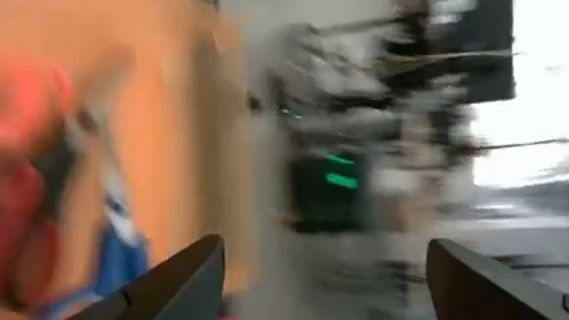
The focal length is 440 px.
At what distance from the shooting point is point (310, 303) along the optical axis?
2841 mm

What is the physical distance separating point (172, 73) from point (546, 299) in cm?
30.5

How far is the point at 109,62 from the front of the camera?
0.940ft

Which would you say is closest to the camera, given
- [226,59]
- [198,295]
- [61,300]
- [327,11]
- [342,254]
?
[198,295]

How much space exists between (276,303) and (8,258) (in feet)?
7.808

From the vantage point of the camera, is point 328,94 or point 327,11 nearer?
point 328,94

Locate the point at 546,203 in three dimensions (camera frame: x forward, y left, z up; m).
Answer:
(3.487, -2.132, -0.356)

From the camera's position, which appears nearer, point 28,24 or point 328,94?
point 28,24

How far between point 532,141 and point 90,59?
3.834 meters

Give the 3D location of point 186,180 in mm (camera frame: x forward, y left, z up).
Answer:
(326, 73, -16)

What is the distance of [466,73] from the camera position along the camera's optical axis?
9.470 feet

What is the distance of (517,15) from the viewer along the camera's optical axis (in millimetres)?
2744

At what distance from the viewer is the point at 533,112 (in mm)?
3459

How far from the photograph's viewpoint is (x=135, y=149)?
303 millimetres

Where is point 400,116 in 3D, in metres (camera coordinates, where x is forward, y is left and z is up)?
(3.322, -0.880, 0.329)

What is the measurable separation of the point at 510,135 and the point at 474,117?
1.415 ft

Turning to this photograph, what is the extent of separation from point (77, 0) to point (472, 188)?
3.728 meters

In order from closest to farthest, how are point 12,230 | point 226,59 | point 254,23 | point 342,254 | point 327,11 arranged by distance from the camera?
point 12,230 < point 226,59 < point 254,23 < point 342,254 < point 327,11

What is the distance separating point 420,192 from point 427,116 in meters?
0.591

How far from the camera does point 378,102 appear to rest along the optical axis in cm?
333.5

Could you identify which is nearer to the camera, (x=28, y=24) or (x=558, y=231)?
(x=28, y=24)

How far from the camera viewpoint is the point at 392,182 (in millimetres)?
3377

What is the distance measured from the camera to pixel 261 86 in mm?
2567
